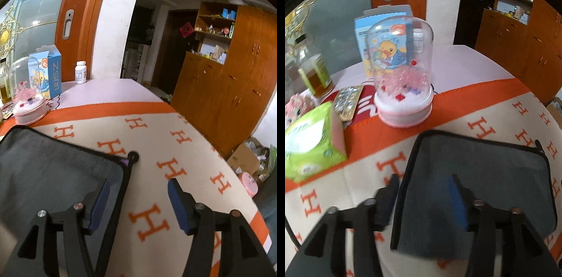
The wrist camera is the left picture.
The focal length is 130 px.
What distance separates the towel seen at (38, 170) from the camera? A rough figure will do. I'd say 16 centimetres.
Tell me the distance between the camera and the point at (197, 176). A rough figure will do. 23 centimetres from the camera.
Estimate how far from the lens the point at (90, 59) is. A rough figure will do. I'd estimate 51 centimetres.
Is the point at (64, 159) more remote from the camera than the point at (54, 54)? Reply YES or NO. NO.
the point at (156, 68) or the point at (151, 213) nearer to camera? The closer one is the point at (151, 213).
